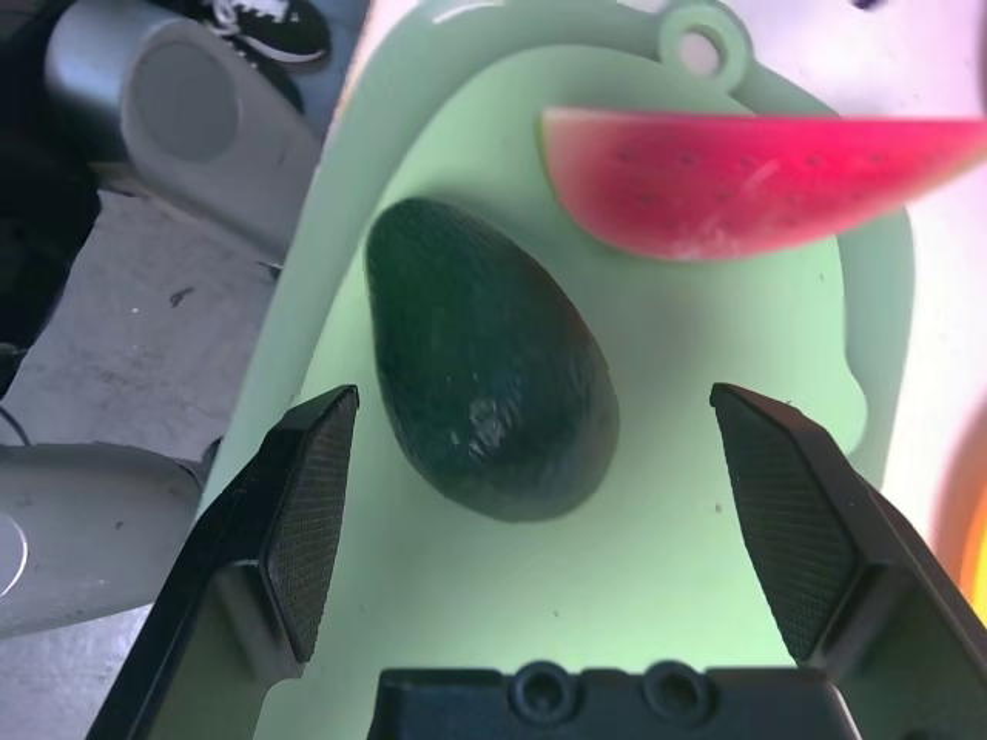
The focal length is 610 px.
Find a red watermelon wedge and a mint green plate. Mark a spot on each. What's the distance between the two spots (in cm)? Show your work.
Red watermelon wedge: pixel (666, 185), depth ≈ 16.8 cm
Mint green plate: pixel (639, 578), depth ≈ 18.8 cm
Difference across the image ≈ 11.6 cm
Depth difference = 18.8 - 16.8 = 2.0 cm
Total distance = sqrt(difference across the image^2 + depth difference^2) = sqrt(11.6^2 + 2.0^2) = 11.8 cm
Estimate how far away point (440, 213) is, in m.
0.168
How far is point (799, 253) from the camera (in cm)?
20.7
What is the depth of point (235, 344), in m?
0.925
